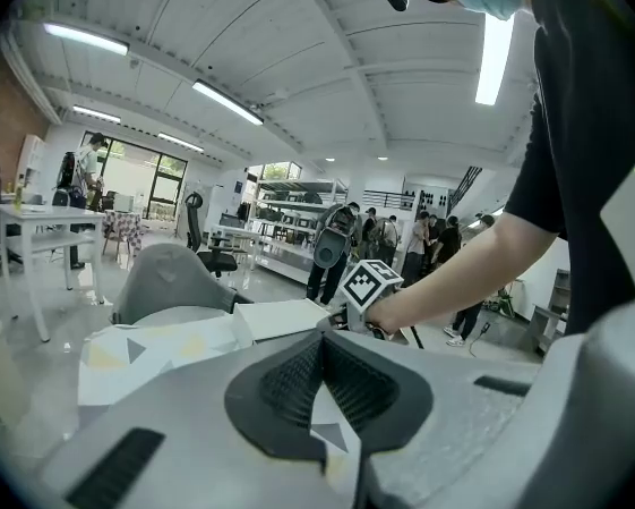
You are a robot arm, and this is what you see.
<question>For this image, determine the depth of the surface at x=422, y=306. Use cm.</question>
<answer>Approximately 23.6 cm.</answer>
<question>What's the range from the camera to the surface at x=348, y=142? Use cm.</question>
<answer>Somewhere near 301.9 cm.</answer>
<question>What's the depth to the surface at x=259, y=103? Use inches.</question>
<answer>Maybe 83.9 in.</answer>
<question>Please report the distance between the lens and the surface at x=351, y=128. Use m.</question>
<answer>It's about 2.577 m away.</answer>
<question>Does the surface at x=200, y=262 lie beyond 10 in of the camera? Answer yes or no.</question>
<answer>Yes</answer>
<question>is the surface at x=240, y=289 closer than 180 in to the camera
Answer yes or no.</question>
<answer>Yes</answer>
